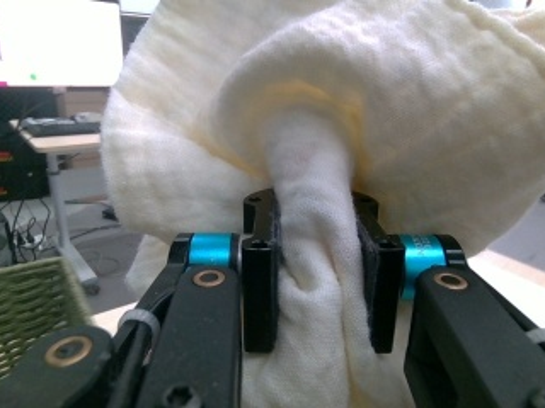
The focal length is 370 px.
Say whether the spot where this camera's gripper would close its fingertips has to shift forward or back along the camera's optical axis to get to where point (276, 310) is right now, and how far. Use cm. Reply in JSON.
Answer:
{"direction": "back", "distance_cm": 3.1}

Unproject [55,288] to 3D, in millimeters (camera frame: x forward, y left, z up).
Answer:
(335, 199, -77)

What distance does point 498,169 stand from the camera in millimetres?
91

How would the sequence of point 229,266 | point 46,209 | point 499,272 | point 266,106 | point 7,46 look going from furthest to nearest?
1. point 46,209
2. point 7,46
3. point 499,272
4. point 266,106
5. point 229,266

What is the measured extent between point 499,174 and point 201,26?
116 mm

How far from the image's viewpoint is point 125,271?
5.550 feet

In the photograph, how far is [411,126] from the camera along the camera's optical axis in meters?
0.095

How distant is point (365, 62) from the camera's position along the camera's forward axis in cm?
9.3

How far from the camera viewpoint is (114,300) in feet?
4.892

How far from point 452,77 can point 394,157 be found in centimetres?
2.4

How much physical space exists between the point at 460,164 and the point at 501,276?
1.943 ft

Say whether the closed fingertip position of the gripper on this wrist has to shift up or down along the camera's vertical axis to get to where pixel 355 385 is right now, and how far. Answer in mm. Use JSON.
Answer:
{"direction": "down", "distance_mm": 33}

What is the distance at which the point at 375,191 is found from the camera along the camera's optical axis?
0.113 m

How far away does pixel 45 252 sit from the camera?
5.824 feet

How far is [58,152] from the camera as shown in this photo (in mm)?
1253

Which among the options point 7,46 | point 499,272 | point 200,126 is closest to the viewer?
point 200,126

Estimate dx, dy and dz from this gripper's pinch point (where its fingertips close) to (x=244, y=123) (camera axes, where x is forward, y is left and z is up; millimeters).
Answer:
(5, 18, 33)

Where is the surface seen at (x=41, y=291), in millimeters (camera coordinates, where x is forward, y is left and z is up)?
(328, 207, -79)

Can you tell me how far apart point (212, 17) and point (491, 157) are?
111 millimetres

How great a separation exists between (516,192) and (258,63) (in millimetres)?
76

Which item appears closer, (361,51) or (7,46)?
(361,51)

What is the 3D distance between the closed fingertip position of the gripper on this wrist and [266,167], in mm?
24

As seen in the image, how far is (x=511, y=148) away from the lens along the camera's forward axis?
3.50 inches

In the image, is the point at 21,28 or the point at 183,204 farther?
the point at 21,28

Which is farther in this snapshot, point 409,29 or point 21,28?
point 21,28

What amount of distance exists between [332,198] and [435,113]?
33 millimetres

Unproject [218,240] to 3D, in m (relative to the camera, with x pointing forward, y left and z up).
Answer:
(0.085, 0.012, -0.008)
